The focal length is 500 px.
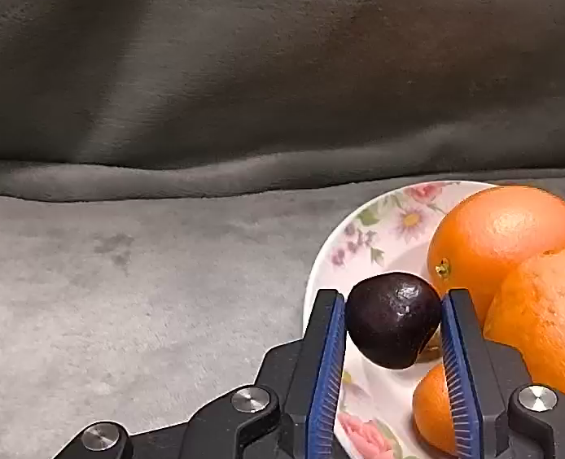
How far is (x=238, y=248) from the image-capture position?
0.767ft

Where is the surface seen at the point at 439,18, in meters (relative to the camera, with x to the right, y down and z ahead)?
(0.071, -0.099, 0.210)

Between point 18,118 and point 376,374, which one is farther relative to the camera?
point 18,118

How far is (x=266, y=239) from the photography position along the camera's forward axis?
0.786ft

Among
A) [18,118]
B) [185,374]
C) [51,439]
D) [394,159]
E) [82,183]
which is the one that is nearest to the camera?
[51,439]

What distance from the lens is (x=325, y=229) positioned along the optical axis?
0.248m

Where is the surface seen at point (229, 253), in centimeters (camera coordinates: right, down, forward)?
(-2.4, 1.1, 23.1)

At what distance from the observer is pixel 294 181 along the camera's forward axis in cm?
27.1

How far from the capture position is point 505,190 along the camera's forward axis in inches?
7.50

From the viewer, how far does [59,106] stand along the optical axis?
0.223 m

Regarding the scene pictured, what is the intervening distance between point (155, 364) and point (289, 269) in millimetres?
75

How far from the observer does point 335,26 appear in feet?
0.667

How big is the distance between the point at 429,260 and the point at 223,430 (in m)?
0.143

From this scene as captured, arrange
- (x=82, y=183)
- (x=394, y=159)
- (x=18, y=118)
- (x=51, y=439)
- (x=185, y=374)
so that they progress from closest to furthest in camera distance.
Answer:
(x=51, y=439) < (x=185, y=374) < (x=18, y=118) < (x=82, y=183) < (x=394, y=159)

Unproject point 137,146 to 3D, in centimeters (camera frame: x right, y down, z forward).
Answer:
(-7.5, -4.0, 24.6)

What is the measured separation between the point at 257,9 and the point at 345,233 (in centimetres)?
10.1

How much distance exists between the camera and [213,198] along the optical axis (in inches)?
10.06

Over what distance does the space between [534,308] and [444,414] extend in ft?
0.183

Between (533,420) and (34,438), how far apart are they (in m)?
0.169

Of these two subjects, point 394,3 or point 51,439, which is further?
point 394,3

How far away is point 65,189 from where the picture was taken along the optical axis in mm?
241

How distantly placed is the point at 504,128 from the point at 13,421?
30.3 cm

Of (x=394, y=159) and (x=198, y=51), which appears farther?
(x=394, y=159)
